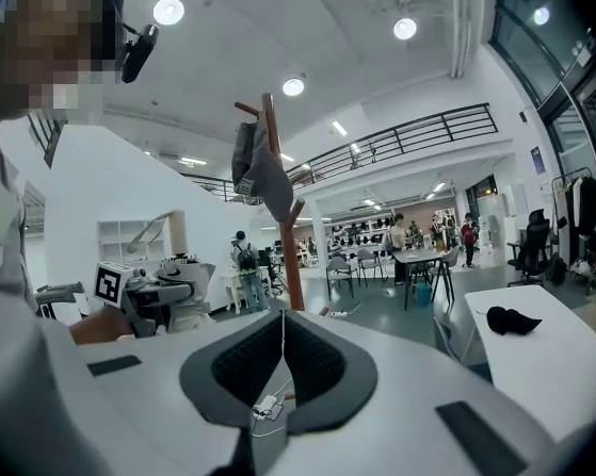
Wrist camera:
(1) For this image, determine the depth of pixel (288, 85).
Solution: 289 cm.
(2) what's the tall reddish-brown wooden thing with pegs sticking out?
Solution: a coat rack
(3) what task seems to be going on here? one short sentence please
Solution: the gripper seems to be handling hats at a wooden rack.
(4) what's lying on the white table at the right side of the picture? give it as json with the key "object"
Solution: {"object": "black cap"}
